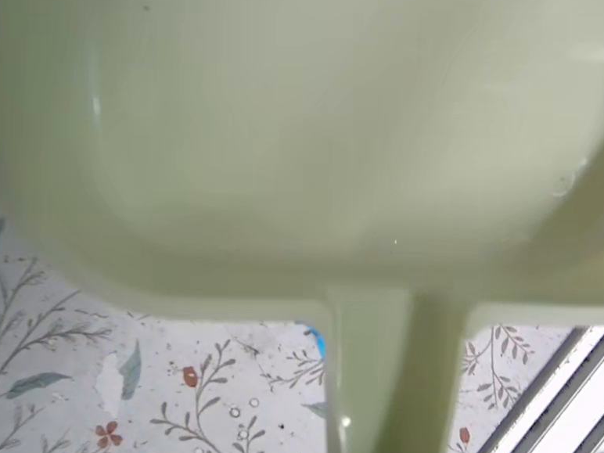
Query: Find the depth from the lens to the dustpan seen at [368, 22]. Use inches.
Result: 3.9 in
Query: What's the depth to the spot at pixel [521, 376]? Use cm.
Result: 28.6 cm
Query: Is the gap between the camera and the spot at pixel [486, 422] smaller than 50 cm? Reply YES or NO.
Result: YES
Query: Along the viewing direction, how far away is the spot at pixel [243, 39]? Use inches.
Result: 3.9 in
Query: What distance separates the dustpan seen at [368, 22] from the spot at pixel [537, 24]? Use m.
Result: 0.033 m
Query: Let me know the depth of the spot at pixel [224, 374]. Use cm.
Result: 30.3 cm
